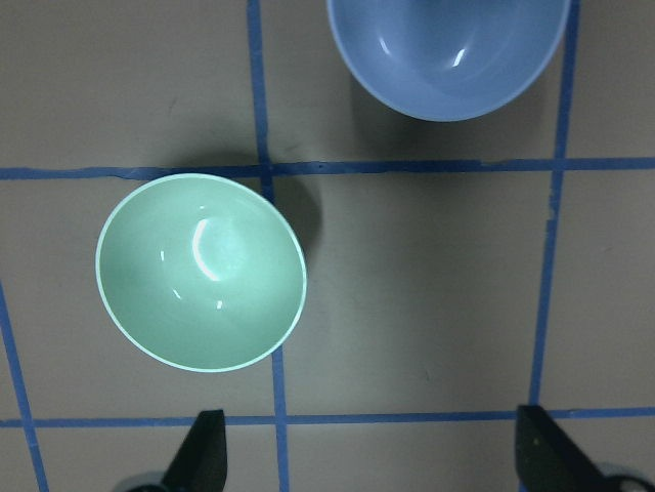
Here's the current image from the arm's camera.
If I'm looking through this camera, how far away is pixel column 470, row 407?
~453 mm.
how much behind pixel column 557, row 42 is pixel column 177, row 373
~141 mm.
I want to know how far pixel column 40, row 279 is from the camera.
~409 mm.
Along the viewing direction, how far away is pixel column 579, row 345?
~436 mm.
Say how far pixel column 40, row 279 is from pixel column 499, row 241.
~397 mm.
please estimate depth for pixel column 539, row 107
~376 mm.
Camera distance of pixel column 499, row 241?
~406 mm.
